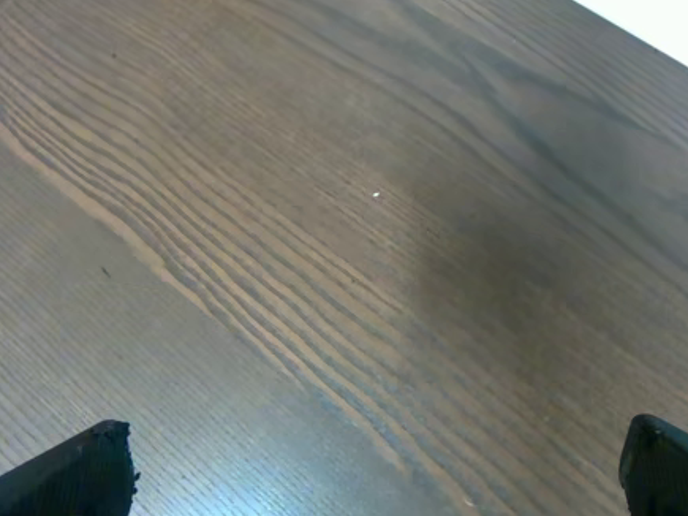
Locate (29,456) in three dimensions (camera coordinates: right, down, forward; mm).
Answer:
(-187, 118, 311)

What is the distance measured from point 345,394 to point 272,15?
0.286 meters

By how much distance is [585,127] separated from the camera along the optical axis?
1.173ft

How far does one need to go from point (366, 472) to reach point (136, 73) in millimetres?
321

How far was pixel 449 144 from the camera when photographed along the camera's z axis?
358mm

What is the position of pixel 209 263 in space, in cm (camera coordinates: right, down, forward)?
(-8.7, 0.4, 34.0)

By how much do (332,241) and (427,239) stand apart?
0.206 feet

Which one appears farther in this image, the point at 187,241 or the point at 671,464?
the point at 187,241

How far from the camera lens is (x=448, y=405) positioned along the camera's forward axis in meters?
0.308

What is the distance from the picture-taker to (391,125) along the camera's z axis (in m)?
0.364

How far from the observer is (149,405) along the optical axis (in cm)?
31.7

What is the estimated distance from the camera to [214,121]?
371 millimetres

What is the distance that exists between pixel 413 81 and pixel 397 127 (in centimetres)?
4.0

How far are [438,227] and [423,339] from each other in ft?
0.249

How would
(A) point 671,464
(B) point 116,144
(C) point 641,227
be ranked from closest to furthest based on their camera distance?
1. (A) point 671,464
2. (C) point 641,227
3. (B) point 116,144

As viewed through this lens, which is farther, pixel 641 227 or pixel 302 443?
pixel 641 227

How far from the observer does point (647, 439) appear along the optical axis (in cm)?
8.6

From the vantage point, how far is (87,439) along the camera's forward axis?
0.281 feet

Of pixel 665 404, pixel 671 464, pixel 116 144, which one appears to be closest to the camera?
pixel 671 464

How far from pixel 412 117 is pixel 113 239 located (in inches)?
8.69

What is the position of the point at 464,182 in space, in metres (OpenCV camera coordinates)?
(0.083, -0.051, 0.349)

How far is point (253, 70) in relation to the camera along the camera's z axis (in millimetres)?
381
